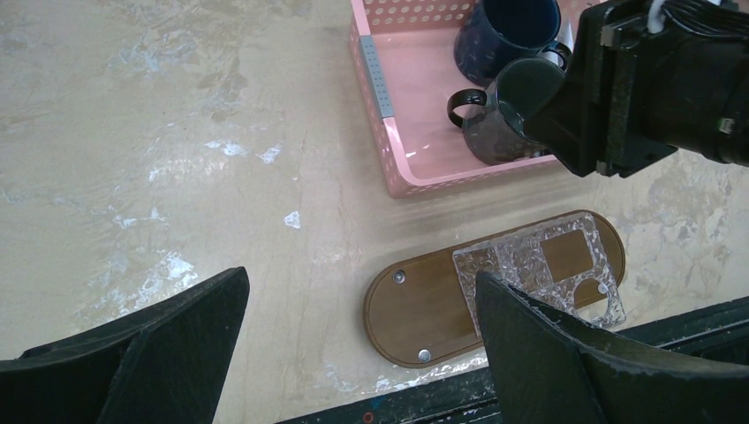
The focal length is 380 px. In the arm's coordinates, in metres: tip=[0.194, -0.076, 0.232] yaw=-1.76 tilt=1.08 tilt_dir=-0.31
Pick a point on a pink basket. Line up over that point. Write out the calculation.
Pink basket: pixel (404, 30)
Where the gripper would land: (317, 291)
Offset right in the image ≈ 0.084 m
Offset up in the image ≈ 0.298 m
Image right, in the arm's axes = (cos(yaw), sin(yaw)) = (cos(-1.76), sin(-1.76)) = (-0.188, -0.982)
Image up, in the arm's axes = (-sin(yaw), cos(yaw)) = (0.982, -0.188)
Move = offset right * image right + offset up * image up = 0.084 * (-0.188, -0.982) + 0.298 * (0.982, -0.188) = (0.277, -0.139) m
New position = tip + move = (0.194, -0.076) + (0.277, -0.139) = (0.471, -0.215) m
Distance to move = sqrt(0.277^2 + (-0.139)^2) = 0.310 m
Lined up already (within 0.02 m)? 0.310 >= 0.02, so no
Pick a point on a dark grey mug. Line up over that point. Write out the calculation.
Dark grey mug: pixel (524, 87)
Where the gripper would land: (317, 291)
Offset right in the image ≈ 0.188 m
Offset up in the image ≈ 0.199 m
Image right, in the arm's axes = (cos(yaw), sin(yaw)) = (cos(-1.76), sin(-1.76)) = (-0.188, -0.982)
Image up, in the arm's axes = (-sin(yaw), cos(yaw)) = (0.982, -0.188)
Move = offset right * image right + offset up * image up = 0.188 * (-0.188, -0.982) + 0.199 * (0.982, -0.188) = (0.160, -0.222) m
New position = tip + move = (0.194, -0.076) + (0.160, -0.222) = (0.354, -0.298) m
Distance to move = sqrt(0.160^2 + (-0.222)^2) = 0.274 m
Lined up already (within 0.02 m)? 0.274 >= 0.02, so no
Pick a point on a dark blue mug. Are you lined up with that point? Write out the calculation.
Dark blue mug: pixel (513, 17)
Where the gripper would land: (317, 291)
Offset right in the image ≈ 0.205 m
Offset up in the image ≈ 0.311 m
Image right, in the arm's axes = (cos(yaw), sin(yaw)) = (cos(-1.76), sin(-1.76)) = (-0.188, -0.982)
Image up, in the arm's axes = (-sin(yaw), cos(yaw)) = (0.982, -0.188)
Move = offset right * image right + offset up * image up = 0.205 * (-0.188, -0.982) + 0.311 * (0.982, -0.188) = (0.267, -0.260) m
New position = tip + move = (0.194, -0.076) + (0.267, -0.260) = (0.461, -0.336) m
Distance to move = sqrt(0.267^2 + (-0.260)^2) = 0.373 m
Lined up (within 0.02 m)? 0.373 >= 0.02, so no
